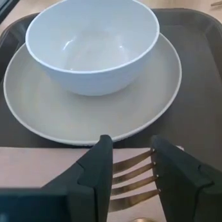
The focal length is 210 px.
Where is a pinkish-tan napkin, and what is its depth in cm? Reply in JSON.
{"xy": [2, 165], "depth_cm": 22.2}
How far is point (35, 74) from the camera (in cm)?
28.3
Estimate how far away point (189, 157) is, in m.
0.082
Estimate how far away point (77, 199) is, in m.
0.045
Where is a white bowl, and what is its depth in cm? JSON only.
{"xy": [92, 42], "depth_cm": 28.9}
